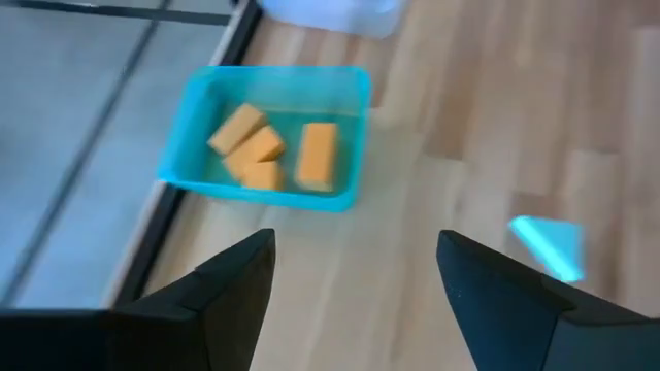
Estimate how far from the lens the spot at [143, 65] is. Measure in inches.
=> 66.8 in
Give me the range from the camera to the spot at [111, 111]. Measure in inches.
=> 64.4 in
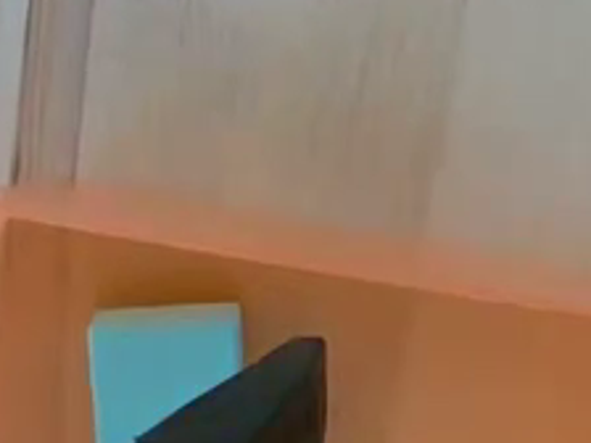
Estimate how far from the lens the spot at [27, 80] is. Measure in inches.
=> 7.3 in
Give me the range from the camera to the spot at [515, 344]. Measure in inches.
=> 8.0 in
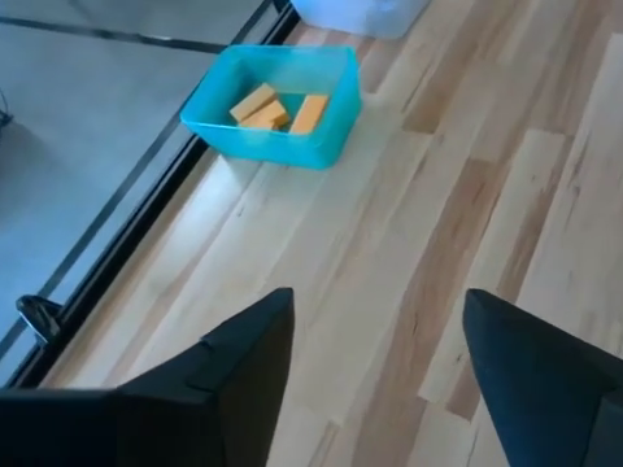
Estimate how far from the lens the spot at [335, 205] is. Measure in inches.
=> 17.3 in
Give me the range from the camera to the spot at [160, 244]. Measure in inches.
=> 19.8 in
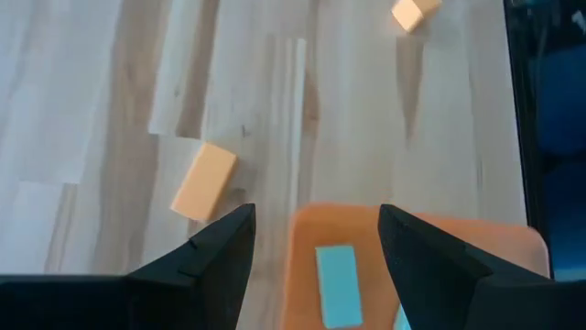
Estimate how far from the lens the spot at [135, 122] is. Measure in inches.
=> 10.0 in
Give me the range from the camera to the spot at [122, 220]. Measure in inches.
=> 9.3 in
